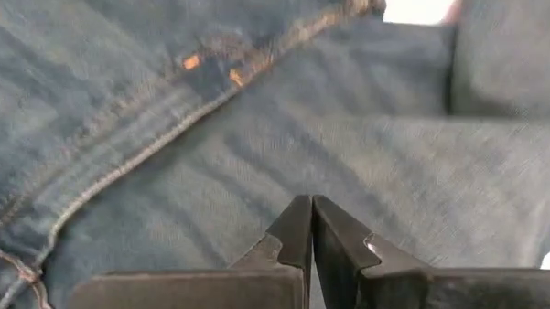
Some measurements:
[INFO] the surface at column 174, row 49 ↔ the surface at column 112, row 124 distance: 5 cm
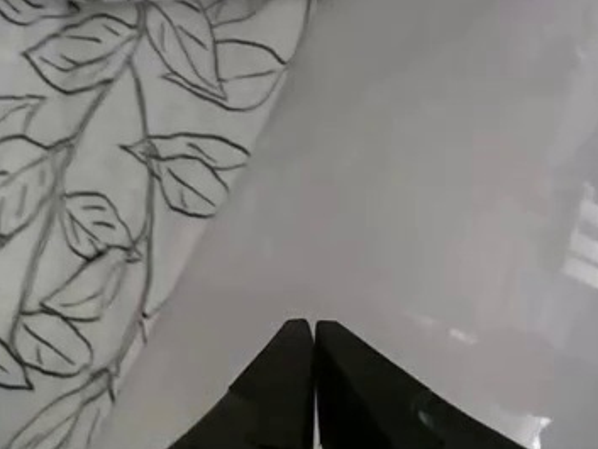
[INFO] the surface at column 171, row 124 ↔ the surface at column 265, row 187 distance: 5 cm
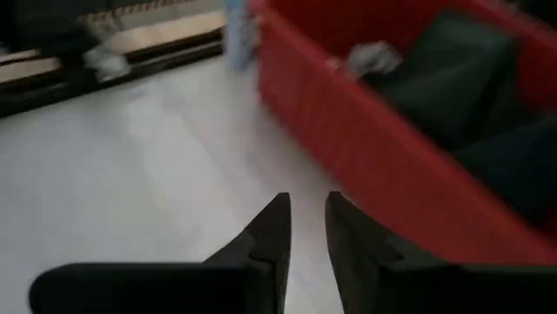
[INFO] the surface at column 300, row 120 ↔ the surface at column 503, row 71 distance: 38 cm
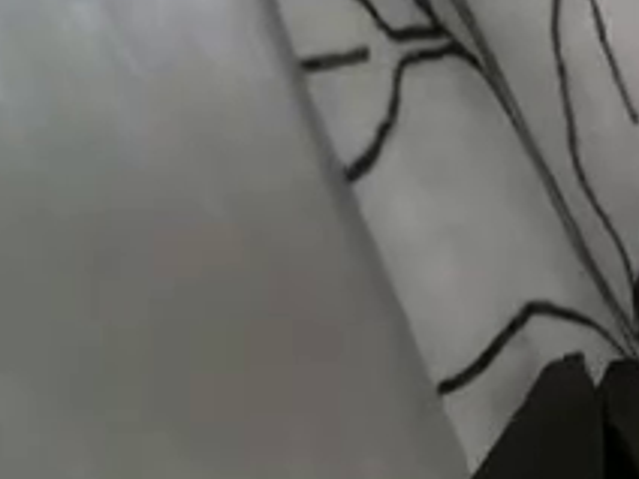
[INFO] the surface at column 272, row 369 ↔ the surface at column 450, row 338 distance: 2 cm
